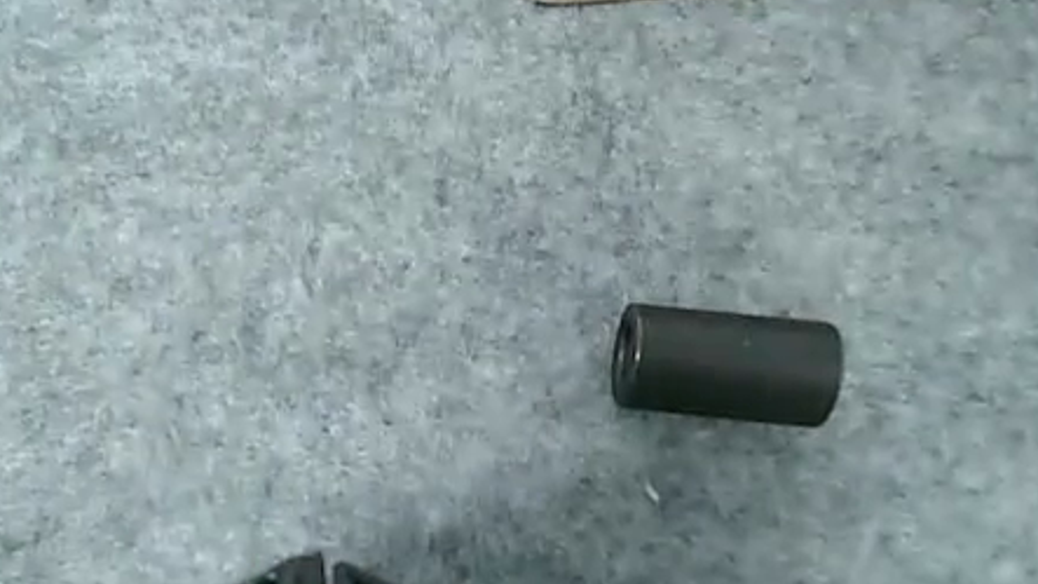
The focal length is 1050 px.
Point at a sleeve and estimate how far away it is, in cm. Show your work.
Position in the image: (725, 364)
Opposite edges: (615, 355), (841, 377)
Size in the image = sqrt((841 - 615)**2 + (377 - 355)**2) = 227 px
True size ~ 3.6 cm
Depth = focal length * true size / size in the image = 1050 * 3.6 / 227 = 16.7 cm
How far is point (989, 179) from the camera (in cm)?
20.7
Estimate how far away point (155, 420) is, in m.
0.184
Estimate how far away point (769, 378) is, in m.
0.173
